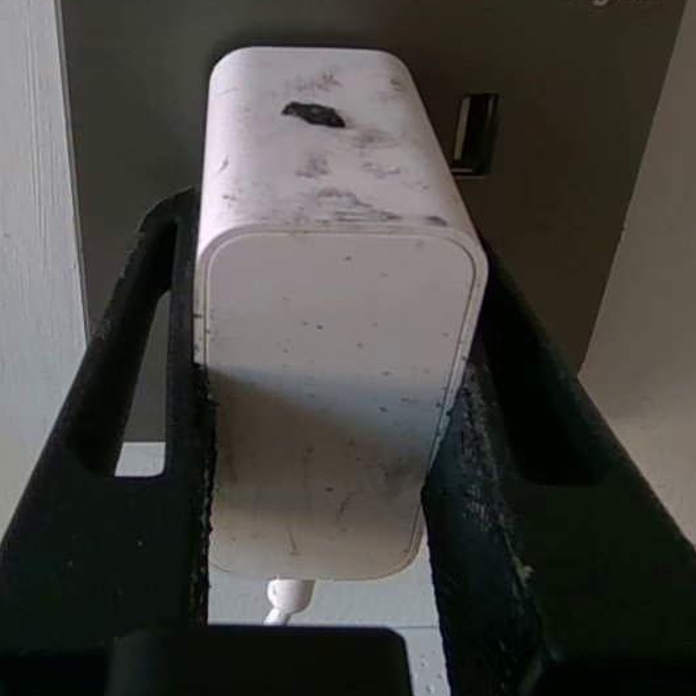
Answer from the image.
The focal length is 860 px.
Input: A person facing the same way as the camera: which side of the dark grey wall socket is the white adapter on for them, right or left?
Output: left
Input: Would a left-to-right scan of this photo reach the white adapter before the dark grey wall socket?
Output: yes
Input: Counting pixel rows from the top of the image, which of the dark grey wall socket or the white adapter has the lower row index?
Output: the dark grey wall socket
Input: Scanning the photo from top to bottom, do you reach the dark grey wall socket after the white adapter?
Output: no
